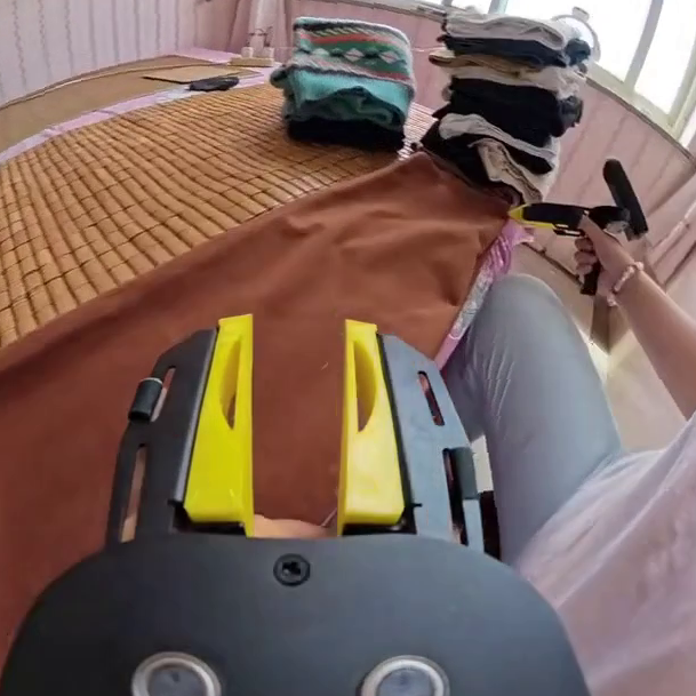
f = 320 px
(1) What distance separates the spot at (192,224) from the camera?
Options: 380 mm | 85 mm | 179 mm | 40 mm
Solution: 380 mm
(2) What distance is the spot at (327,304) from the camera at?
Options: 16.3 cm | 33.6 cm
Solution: 33.6 cm
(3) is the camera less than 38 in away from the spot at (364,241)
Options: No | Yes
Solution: Yes
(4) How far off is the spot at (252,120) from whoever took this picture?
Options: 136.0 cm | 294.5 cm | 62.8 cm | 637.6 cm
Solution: 62.8 cm
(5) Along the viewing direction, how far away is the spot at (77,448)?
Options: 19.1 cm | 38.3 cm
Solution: 19.1 cm
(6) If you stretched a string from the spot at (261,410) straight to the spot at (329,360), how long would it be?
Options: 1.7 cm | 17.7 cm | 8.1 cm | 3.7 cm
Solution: 8.1 cm
